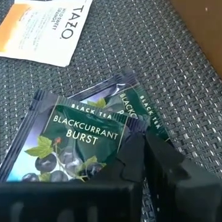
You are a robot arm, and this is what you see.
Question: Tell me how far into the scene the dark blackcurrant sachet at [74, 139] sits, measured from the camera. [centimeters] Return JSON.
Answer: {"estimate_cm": 11.0}

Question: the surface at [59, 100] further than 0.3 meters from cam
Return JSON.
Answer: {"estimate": false}

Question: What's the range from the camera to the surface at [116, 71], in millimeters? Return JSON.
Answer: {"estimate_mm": 127}

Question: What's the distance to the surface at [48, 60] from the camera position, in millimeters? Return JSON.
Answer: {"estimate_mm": 149}

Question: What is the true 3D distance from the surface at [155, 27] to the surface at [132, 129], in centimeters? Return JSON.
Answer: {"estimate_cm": 7.7}

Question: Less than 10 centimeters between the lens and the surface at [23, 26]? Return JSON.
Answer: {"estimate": false}

